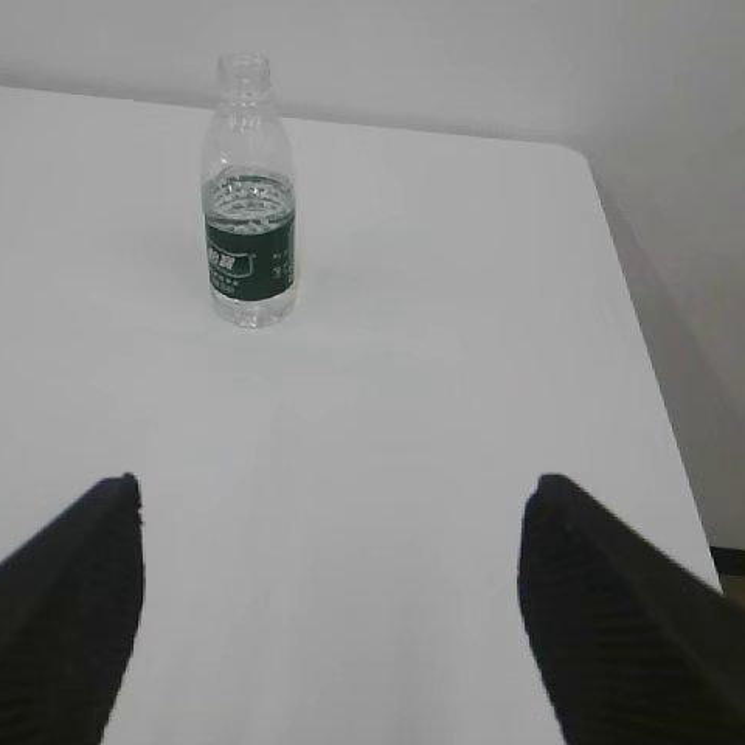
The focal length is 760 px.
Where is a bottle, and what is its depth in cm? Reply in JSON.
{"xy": [247, 169], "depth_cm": 45.4}
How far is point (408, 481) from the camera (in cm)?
44.2
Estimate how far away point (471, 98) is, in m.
0.73
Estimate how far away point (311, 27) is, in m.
0.69
